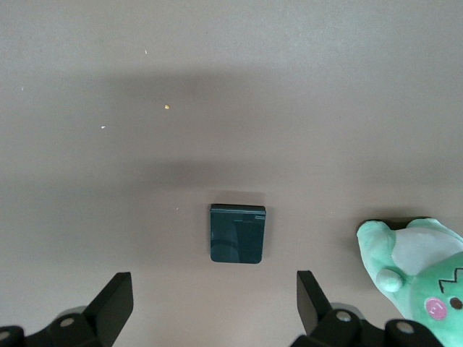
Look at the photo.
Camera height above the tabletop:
0.325 m
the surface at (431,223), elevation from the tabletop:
0.018 m
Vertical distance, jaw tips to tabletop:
0.196 m
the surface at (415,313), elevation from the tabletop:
0.123 m
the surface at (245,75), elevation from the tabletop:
0.000 m
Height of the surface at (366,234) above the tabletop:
0.019 m
